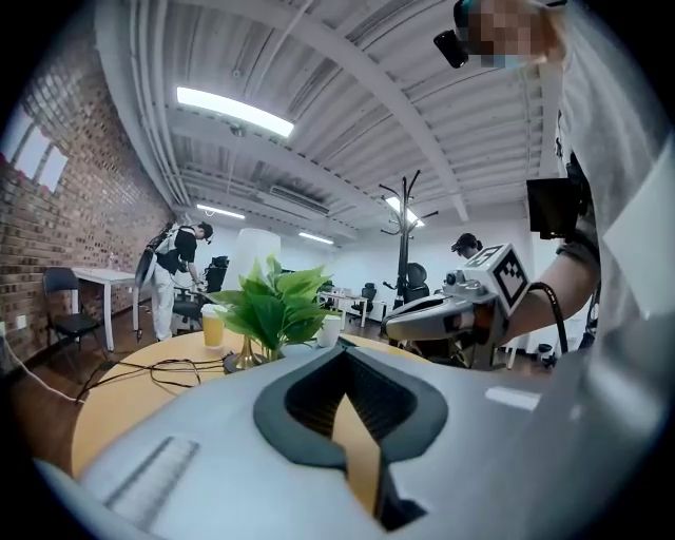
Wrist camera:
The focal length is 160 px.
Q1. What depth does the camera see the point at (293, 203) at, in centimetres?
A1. 315.4

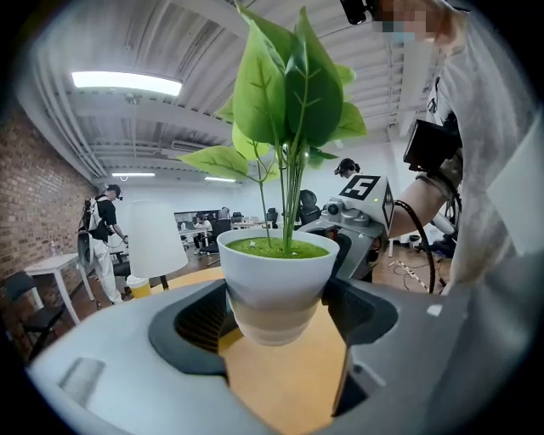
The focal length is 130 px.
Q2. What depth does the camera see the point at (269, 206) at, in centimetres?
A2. 498.5

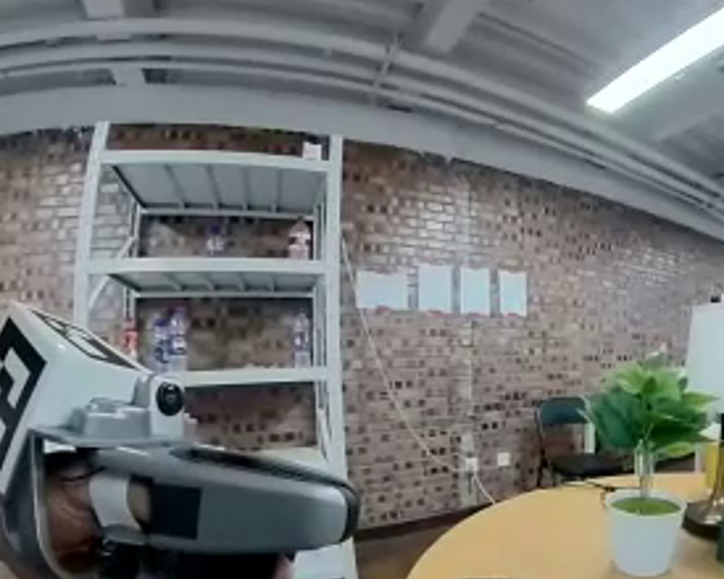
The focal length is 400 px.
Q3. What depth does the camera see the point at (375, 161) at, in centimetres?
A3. 256.3

